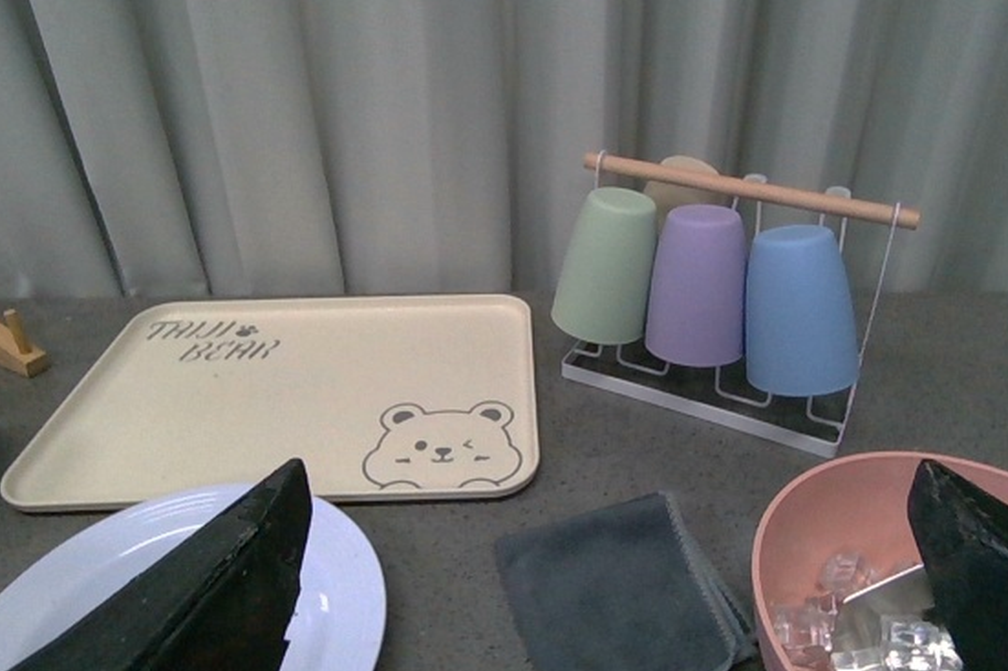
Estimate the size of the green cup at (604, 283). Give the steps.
True span: about 12.4 cm
Opposite edges: (593, 343), (624, 188)
Span in pixels = sqrt((624 - 593)^2 + (343 - 188)^2) = 158 px
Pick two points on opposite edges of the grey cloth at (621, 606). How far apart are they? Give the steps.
True span: about 12.1 cm
Opposite edges: (521, 637), (717, 578)
Span in pixels = sqrt((717 - 521)^2 + (637 - 578)^2) = 205 px
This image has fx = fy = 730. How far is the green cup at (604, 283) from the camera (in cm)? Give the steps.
Depth = focal length * true span / span in pixels = 730 * 12.4 / 158 = 57.3 cm
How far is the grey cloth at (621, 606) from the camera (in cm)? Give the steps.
Depth = focal length * true span / span in pixels = 730 * 12.1 / 205 = 43.1 cm
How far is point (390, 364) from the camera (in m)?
0.65
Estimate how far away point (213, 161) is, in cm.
69.8
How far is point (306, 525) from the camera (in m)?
0.10
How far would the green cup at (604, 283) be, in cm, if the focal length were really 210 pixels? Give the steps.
Depth = focal length * true span / span in pixels = 210 * 12.4 / 158 = 16.5 cm
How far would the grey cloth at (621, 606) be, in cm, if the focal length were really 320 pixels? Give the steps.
Depth = focal length * true span / span in pixels = 320 * 12.1 / 205 = 18.9 cm
